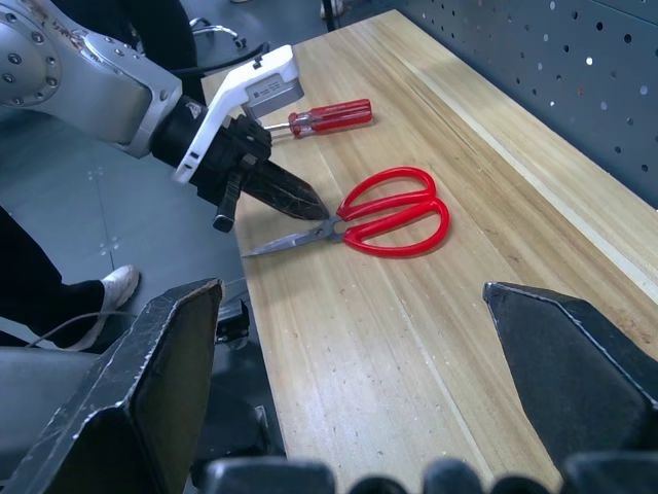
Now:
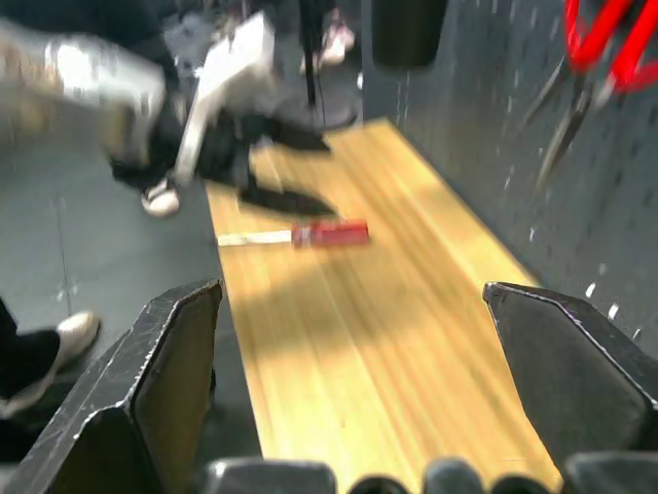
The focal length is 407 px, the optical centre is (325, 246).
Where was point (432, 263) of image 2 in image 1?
[443, 132]
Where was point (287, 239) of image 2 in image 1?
[285, 129]
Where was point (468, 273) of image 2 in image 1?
[486, 139]
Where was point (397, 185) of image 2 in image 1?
[405, 66]
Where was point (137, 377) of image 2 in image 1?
on the gripper
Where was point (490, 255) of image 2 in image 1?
[511, 117]
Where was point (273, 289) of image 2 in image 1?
hidden
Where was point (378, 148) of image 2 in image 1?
[385, 36]
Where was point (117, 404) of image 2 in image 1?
on the gripper
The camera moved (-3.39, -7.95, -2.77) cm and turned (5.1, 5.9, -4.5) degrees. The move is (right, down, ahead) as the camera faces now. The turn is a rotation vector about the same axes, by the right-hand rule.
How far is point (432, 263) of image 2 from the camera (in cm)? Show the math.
Match in image 1: (443, 132)
Lens distortion: small
Without the rotation = (443, 132) rotated by (-5.1, -5.9, 4.5) degrees = (404, 180)
Disparity in y = 180 - 263 = -83 px
Pixels from centre = 180 - 246 = -66 px
Depth = (focal length * move down - pixels from centre * move ahead) / disparity = (407 * (-7.95) - (-66) * (-2.77)) / (-83) = (-3235.65 - 182.82) / (-83) = -3418.47 / (-83) = 41.2 cm
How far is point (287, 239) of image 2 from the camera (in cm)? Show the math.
Match in image 1: (285, 129)
Lens distortion: small
Without the rotation = (285, 129) rotated by (-5.1, -5.9, 4.5) degrees = (251, 162)
Disparity in y = 162 - 239 = -77 px
Pixels from centre = 162 - 246 = -84 px
Depth = (focal length * move down - pixels from centre * move ahead) / disparity = (407 * (-7.95) - (-84) * (-2.77)) / (-77) = (-3235.65 - 232.68) / (-77) = -3468.33 / (-77) = 45.0 cm
